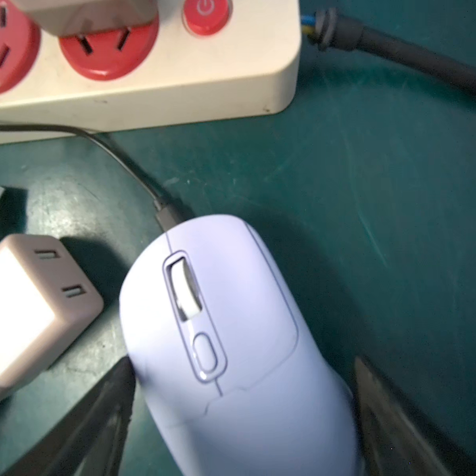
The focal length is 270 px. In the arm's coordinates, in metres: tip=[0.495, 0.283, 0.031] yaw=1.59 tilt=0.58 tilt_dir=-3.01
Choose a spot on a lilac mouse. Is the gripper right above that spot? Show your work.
Lilac mouse: at (227, 330)
Where the gripper would land: (237, 379)
Gap right in the picture ~ -0.002 m
Gap up in the picture ~ 0.020 m
Picture right, in the arm's axes = (cos(yaw), sin(yaw)) = (cos(1.59), sin(1.59)) = (-0.019, 1.000)
Picture up, in the arm's axes = (-sin(yaw), cos(yaw)) = (-1.000, -0.019)
Move = gap right * picture right + gap up * picture up = -0.002 * (-0.019, 1.000) + 0.020 * (-1.000, -0.019) = (-0.020, -0.002) m
New position = tip + move = (0.495, 0.283) + (-0.020, -0.002) = (0.475, 0.281) m
Length of the move = sqrt((-0.020)**2 + (-0.002)**2) = 0.02010 m
Lined up (within 0.02 m)? 0.02010 >= 0.02, so no
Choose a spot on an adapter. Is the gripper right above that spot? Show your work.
Adapter: at (87, 16)
Where the gripper would land: (237, 379)
Gap right in the picture ~ -0.049 m
Gap up in the picture ~ 0.113 m
Picture right, in the arm's axes = (cos(yaw), sin(yaw)) = (cos(1.59), sin(1.59)) = (-0.019, 1.000)
Picture up, in the arm's axes = (-sin(yaw), cos(yaw)) = (-1.000, -0.019)
Move = gap right * picture right + gap up * picture up = -0.049 * (-0.019, 1.000) + 0.113 * (-1.000, -0.019) = (-0.112, -0.051) m
New position = tip + move = (0.495, 0.283) + (-0.112, -0.051) = (0.383, 0.232) m
Length of the move = sqrt((-0.112)**2 + (-0.051)**2) = 0.123 m
Lined up (within 0.02 m)? 0.123 >= 0.02, so no
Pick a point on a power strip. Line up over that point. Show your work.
Power strip: at (119, 103)
Where the gripper would land: (237, 379)
Gap right in the picture ~ -0.046 m
Gap up in the picture ~ 0.096 m
Picture right, in the arm's axes = (cos(yaw), sin(yaw)) = (cos(1.59), sin(1.59)) = (-0.019, 1.000)
Picture up, in the arm's axes = (-sin(yaw), cos(yaw)) = (-1.000, -0.019)
Move = gap right * picture right + gap up * picture up = -0.046 * (-0.019, 1.000) + 0.096 * (-1.000, -0.019) = (-0.095, -0.048) m
New position = tip + move = (0.495, 0.283) + (-0.095, -0.048) = (0.400, 0.235) m
Length of the move = sqrt((-0.095)**2 + (-0.048)**2) = 0.106 m
Lined up before the move (within 0.02 m)? 0.106 >= 0.02, so no
